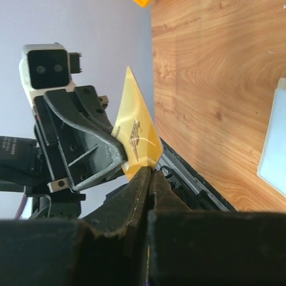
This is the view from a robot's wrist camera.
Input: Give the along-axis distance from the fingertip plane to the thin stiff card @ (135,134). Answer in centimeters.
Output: 2.1 centimeters ahead.
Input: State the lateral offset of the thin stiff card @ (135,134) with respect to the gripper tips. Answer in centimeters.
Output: Probably 1.0 centimeters left.
